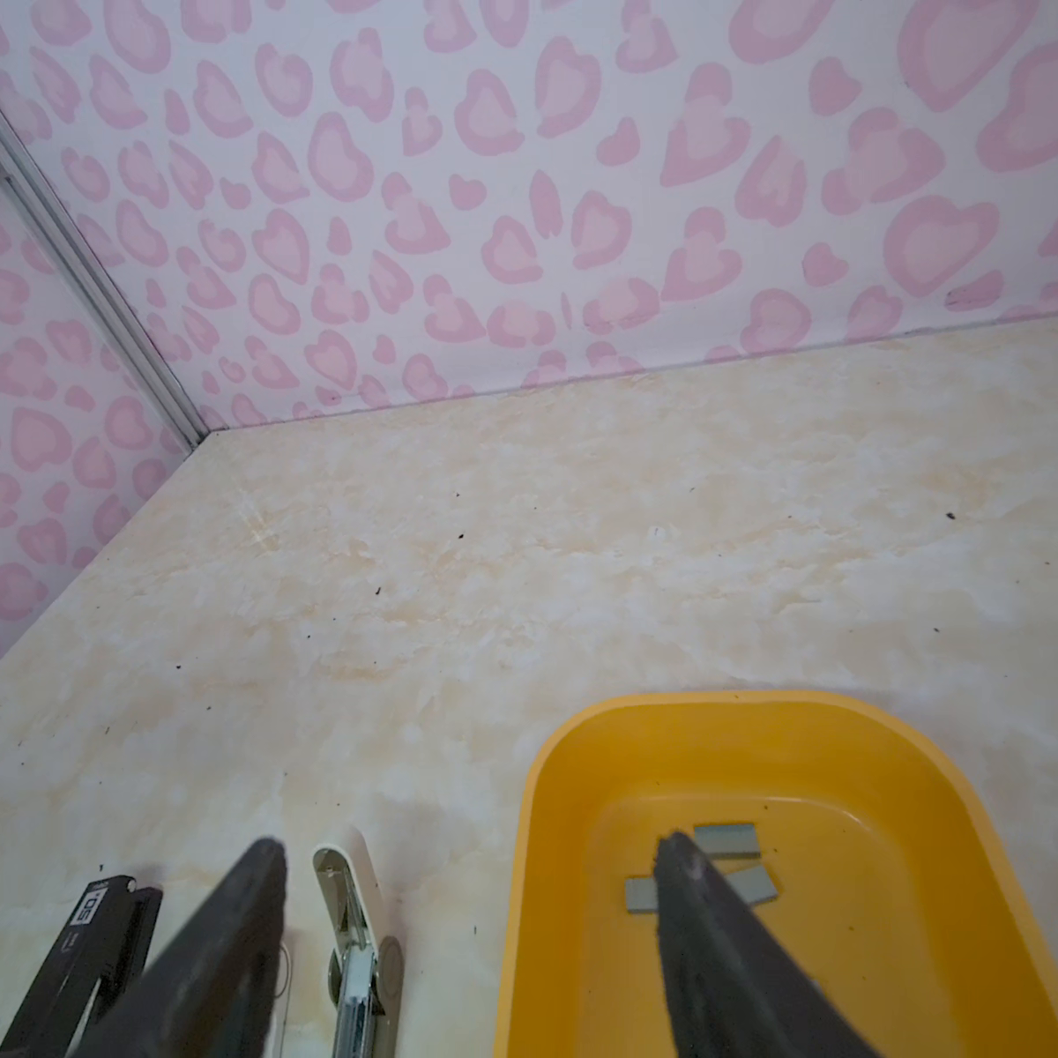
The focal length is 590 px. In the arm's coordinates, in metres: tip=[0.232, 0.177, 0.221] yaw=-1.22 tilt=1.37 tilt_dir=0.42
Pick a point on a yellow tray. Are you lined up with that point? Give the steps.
Yellow tray: pixel (901, 916)
Going straight down, the gripper lands: below the image
Offset right in the image ~ 0.111 m
Offset up in the image ~ 0.049 m
Image right, in the arm's axes = (cos(yaw), sin(yaw)) = (cos(-1.22), sin(-1.22)) = (0.344, -0.939)
Image up, in the arm's axes = (-sin(yaw), cos(yaw)) = (0.939, 0.344)
Move = offset right * image right + offset up * image up = 0.111 * (0.344, -0.939) + 0.049 * (0.939, 0.344) = (0.084, -0.087) m
New position = tip + move = (0.232, 0.177) + (0.084, -0.087) = (0.316, 0.090) m
Length of the move = sqrt(0.084**2 + (-0.087)**2) = 0.121 m
Lined up (within 0.02 m)? 0.121 >= 0.02, so no
